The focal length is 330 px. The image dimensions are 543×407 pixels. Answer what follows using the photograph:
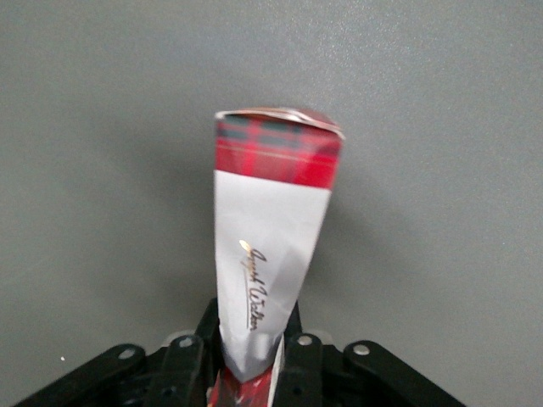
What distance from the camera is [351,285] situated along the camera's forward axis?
0.237 meters

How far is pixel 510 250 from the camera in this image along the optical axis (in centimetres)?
22.1

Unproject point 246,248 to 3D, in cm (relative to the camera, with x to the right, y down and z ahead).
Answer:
(-1.0, 1.5, 11.8)

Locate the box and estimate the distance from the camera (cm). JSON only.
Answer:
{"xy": [272, 220], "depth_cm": 11.6}

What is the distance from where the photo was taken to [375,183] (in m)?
0.214

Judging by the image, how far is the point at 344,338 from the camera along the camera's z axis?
0.820ft

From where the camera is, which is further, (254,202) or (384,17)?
(384,17)

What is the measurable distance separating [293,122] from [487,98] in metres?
0.153

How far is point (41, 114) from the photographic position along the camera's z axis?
0.218m

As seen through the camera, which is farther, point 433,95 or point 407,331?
point 407,331

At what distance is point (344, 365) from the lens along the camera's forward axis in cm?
10.9

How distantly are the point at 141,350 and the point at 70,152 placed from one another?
0.555ft

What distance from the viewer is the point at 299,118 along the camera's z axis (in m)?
0.180

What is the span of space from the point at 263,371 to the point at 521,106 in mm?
207

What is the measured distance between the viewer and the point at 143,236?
238 mm

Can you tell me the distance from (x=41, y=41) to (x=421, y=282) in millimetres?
296

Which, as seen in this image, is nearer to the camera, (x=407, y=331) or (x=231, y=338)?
(x=231, y=338)

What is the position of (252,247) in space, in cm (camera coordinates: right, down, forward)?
(-0.8, 1.4, 11.8)
